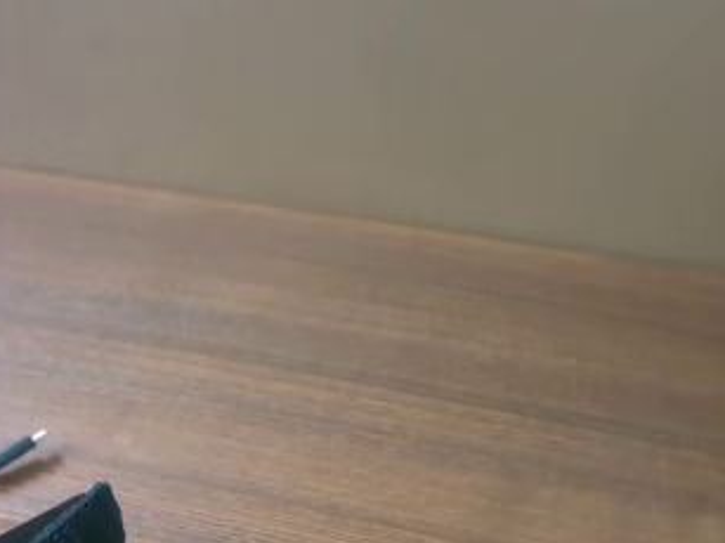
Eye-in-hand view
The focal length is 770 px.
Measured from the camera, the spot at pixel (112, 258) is 59 cm away.
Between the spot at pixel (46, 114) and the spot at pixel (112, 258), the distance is 21 cm.
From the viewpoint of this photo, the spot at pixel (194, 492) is 37 cm away.
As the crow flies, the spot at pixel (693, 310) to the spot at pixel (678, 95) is 16 cm.
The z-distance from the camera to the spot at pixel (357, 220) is 66 cm.
